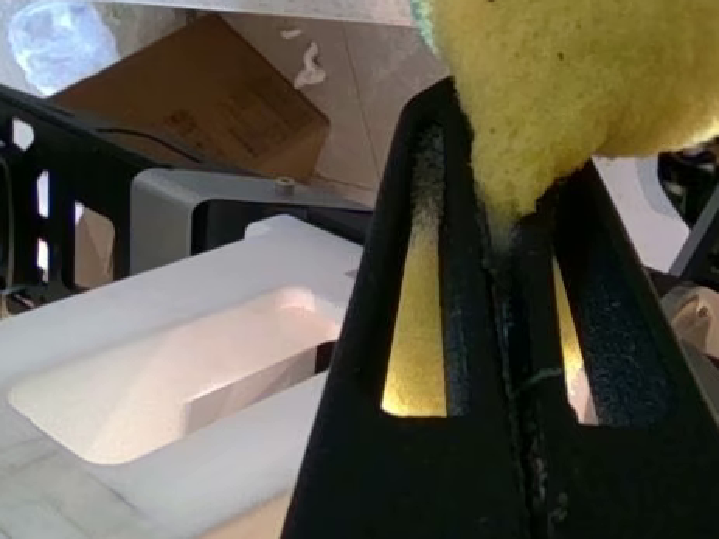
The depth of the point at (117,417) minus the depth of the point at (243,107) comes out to -141 centimetres.
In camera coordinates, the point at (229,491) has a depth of 30 centimetres.
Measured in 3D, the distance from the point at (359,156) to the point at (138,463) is 157 centimetres.
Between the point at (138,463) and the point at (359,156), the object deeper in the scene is the point at (359,156).
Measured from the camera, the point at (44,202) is 63 centimetres away.
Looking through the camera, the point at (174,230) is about 54 centimetres away.
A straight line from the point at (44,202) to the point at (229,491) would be 39 centimetres long.
